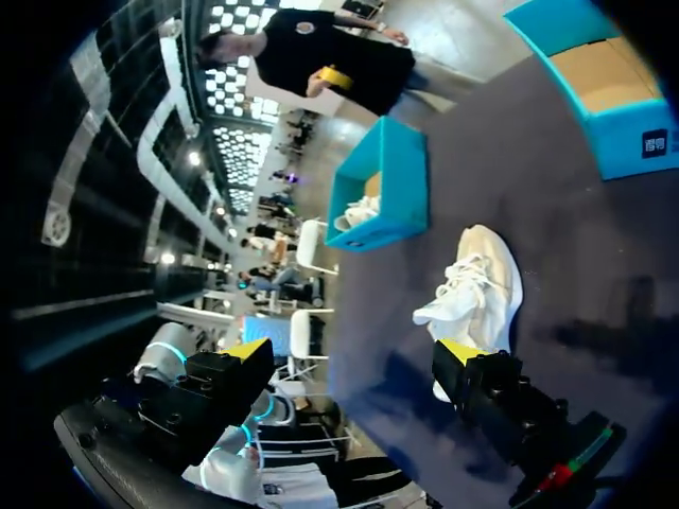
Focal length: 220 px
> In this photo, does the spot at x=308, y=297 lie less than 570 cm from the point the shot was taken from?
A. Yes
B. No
A. Yes
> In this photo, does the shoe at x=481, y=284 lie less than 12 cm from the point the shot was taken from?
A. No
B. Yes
A. No
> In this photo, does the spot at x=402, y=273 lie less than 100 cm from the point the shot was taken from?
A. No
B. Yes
B. Yes
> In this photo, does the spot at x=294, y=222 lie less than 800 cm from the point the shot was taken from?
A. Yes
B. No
A. Yes
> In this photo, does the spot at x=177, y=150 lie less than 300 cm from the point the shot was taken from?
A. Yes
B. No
B. No
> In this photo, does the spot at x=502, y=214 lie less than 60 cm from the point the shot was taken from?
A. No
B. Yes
B. Yes
